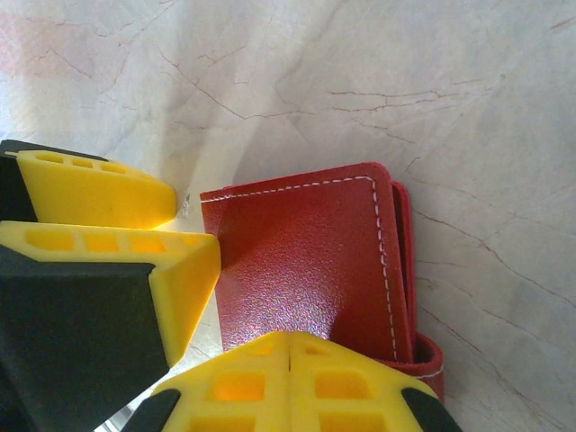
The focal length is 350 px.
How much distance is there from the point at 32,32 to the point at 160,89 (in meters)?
0.16

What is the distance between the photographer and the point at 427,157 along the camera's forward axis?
88 mm

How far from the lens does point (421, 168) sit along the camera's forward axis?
3.51 inches

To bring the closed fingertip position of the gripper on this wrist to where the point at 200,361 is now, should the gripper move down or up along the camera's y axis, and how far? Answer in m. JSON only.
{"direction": "down", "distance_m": 0.037}

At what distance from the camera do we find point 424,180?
8.9cm

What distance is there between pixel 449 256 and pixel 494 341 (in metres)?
0.02

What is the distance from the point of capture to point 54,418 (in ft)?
0.28

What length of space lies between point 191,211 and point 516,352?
0.414 ft

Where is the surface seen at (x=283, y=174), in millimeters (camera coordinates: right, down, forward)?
(0, -14, 119)

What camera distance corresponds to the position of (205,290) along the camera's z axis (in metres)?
0.11

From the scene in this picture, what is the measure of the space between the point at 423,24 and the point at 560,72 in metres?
0.03

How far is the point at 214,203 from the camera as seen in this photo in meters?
0.12

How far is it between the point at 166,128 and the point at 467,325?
0.457ft

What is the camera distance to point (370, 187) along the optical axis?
0.08 metres

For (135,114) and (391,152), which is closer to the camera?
(391,152)

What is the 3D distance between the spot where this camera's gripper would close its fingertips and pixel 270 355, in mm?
18

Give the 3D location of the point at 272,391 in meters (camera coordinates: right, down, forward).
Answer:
(-0.002, 0.031, 0.063)

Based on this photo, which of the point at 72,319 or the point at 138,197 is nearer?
the point at 72,319

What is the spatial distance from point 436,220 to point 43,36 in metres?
0.27

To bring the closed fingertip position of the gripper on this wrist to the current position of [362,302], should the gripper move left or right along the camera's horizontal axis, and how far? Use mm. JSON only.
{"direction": "right", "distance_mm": 18}

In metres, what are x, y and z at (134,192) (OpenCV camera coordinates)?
(-0.065, -0.011, 0.154)

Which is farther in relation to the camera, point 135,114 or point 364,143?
point 135,114

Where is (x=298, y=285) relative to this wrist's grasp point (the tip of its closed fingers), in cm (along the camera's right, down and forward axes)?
(0.3, -1.6, 0.8)

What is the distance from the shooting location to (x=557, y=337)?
0.08m

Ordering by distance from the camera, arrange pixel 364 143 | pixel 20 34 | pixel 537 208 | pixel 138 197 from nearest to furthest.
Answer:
pixel 537 208 → pixel 364 143 → pixel 138 197 → pixel 20 34

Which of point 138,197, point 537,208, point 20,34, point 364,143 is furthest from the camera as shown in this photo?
point 20,34

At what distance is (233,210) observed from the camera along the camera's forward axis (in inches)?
4.48
